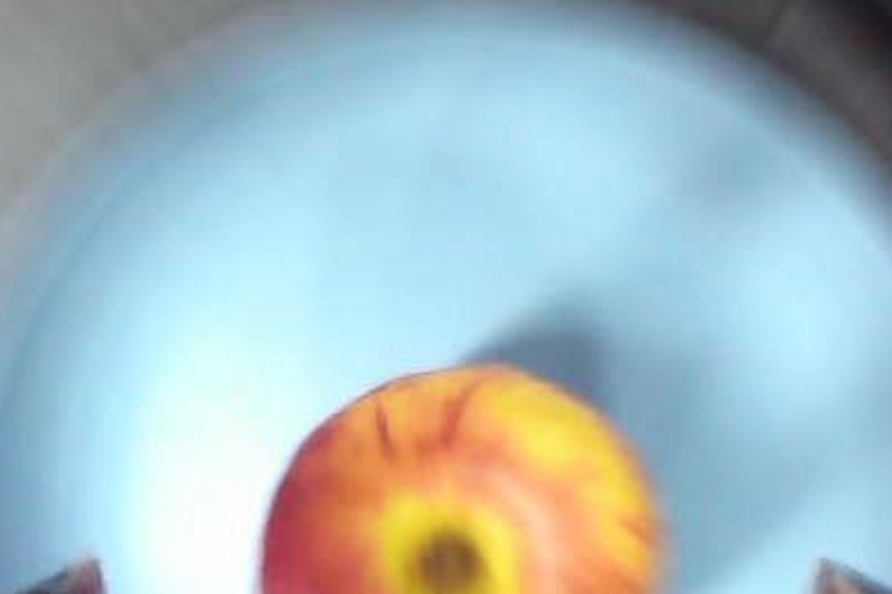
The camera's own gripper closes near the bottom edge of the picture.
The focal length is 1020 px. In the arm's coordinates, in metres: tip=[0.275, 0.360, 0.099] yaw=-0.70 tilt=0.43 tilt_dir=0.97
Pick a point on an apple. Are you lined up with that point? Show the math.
Apple: at (461, 556)
Going straight down, the gripper lands at: (468, 573)
Error right in the picture ~ -0.001 m
Error up in the picture ~ 0.002 m
Picture right, in the arm's axes = (cos(yaw), sin(yaw)) = (cos(-0.70), sin(-0.70)) = (0.765, -0.644)
Picture up, in the arm's axes = (-sin(yaw), cos(yaw)) = (0.644, 0.765)
Move = error right * picture right + error up * picture up = -0.001 * (0.765, -0.644) + 0.002 * (0.644, 0.765) = (0.001, 0.002) m
Target = tip + move = (0.275, 0.360) + (0.001, 0.002) = (0.276, 0.362) m
Length of the move = sqrt(0.001**2 + 0.002**2) = 0.002 m
Lined up (within 0.02 m)? 0.002 < 0.02, so yes
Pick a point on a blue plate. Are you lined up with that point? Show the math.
Blue plate: at (403, 195)
Going straight down, the gripper lands at: (468, 573)
Error right in the picture ~ -0.017 m
Error up in the picture ~ 0.071 m
Picture right, in the arm's axes = (cos(yaw), sin(yaw)) = (cos(-0.70), sin(-0.70)) = (0.765, -0.644)
Picture up, in the arm's axes = (-sin(yaw), cos(yaw)) = (0.644, 0.765)
Move = error right * picture right + error up * picture up = -0.017 * (0.765, -0.644) + 0.071 * (0.644, 0.765) = (0.033, 0.065) m
Target = tip + move = (0.275, 0.360) + (0.033, 0.065) = (0.308, 0.425) m
Length of the move = sqrt(0.033**2 + 0.065**2) = 0.073 m
Lined up (within 0.02 m)? 0.073 >= 0.02, so no
